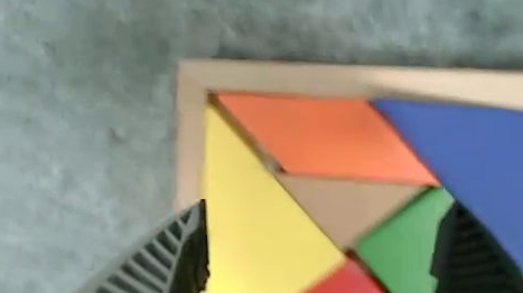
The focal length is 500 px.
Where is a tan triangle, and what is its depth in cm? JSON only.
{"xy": [345, 206], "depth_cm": 16.3}
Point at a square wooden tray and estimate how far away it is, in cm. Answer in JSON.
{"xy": [367, 79], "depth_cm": 15.6}
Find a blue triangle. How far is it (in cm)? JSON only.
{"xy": [478, 157], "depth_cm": 15.2}
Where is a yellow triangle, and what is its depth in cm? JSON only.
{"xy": [250, 236], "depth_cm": 17.2}
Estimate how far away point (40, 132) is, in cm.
19.3
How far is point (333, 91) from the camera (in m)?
0.159
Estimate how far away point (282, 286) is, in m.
0.172
